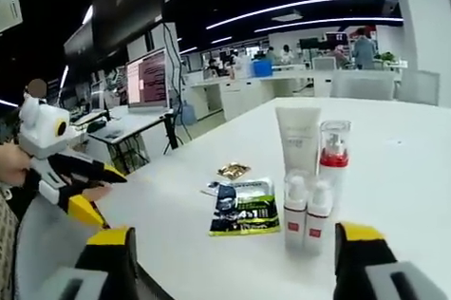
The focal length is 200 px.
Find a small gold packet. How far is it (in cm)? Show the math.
Pixel: (235, 170)
Opposite edges: (223, 176), (245, 165)
Apparent size = √((245 − 223)² + (176 − 165)²) = 25 px
Actual size ≈ 6.4 cm
Depth = focal length × actual size ÷ apparent size = 200 × 6.4 ÷ 25 = 51.2 cm
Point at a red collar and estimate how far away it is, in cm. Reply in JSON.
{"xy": [333, 156], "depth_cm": 22.3}
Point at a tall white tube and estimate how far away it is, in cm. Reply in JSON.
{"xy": [298, 146], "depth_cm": 25.1}
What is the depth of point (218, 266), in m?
0.240
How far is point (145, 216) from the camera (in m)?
0.363
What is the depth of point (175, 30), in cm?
433.8
